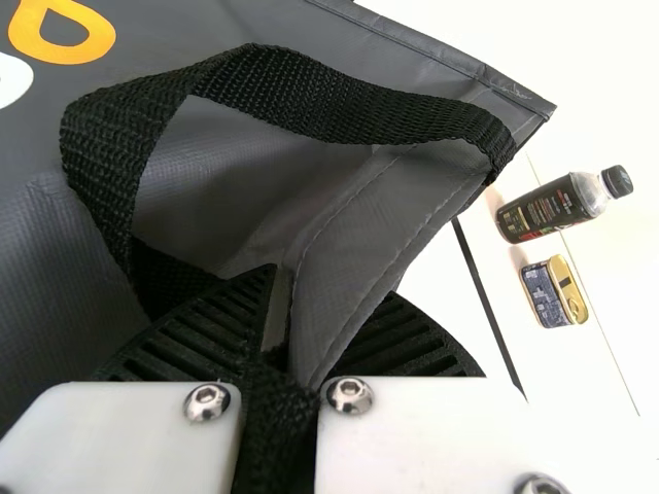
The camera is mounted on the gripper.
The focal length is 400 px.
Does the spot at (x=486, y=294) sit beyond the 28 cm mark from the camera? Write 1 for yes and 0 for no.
1
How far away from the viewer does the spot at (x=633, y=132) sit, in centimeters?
62.7
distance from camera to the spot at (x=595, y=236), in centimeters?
68.2
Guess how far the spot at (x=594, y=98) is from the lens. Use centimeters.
66.2
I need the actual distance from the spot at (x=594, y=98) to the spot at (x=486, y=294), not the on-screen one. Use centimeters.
41.4
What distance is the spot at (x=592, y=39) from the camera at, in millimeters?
636
